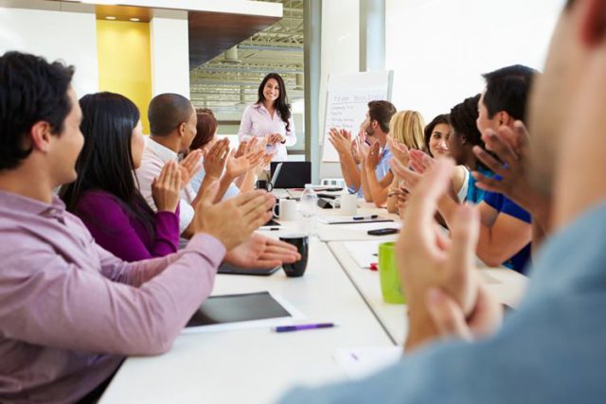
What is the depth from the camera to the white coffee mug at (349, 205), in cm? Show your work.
Edges: (348, 193), (348, 215)
True size parallel to the image plane ≈ 11.2 cm
Size in pixels = 215 - 193 = 22 px
Focal length ≈ 560 px
Distance from the camera = focal length · true size / size in pixels = 560 · 11.2 / 22 = 285.1 cm
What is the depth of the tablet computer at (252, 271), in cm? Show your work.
Edges: (218, 268), (276, 271)
True size parallel to the image plane ≈ 16.7 cm
Size in pixels = √((276 - 218)² + (271 - 268)²) = 58 px
Distance from the camera = focal length · true size / size in pixels = 560 · 16.7 / 58 = 161.2 cm
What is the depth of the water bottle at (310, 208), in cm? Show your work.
Edges: (307, 187), (310, 236)
True size parallel to the image plane ≈ 22.3 cm
Size in pixels = √((310 - 307)² + (236 - 187)²) = 49 px
Distance from the camera = focal length · true size / size in pixels = 560 · 22.3 / 49 = 254.9 cm
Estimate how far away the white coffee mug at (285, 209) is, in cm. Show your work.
Edges: (274, 210), (296, 210)
True size parallel to the image plane ≈ 11.0 cm
Size in pixels = 296 - 274 = 22 px
Distance from the camera = focal length · true size / size in pixels = 560 · 11.0 / 22 = 280.0 cm
